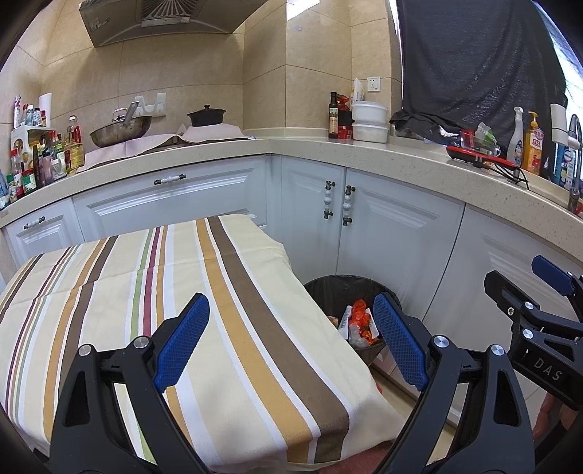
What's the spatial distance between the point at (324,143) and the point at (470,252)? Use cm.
46.8 centimetres
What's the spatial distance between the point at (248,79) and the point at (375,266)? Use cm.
124.3 centimetres
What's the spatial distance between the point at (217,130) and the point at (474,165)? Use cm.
96.0 centimetres
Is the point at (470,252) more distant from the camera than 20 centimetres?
yes
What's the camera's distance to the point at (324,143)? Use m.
0.595 metres
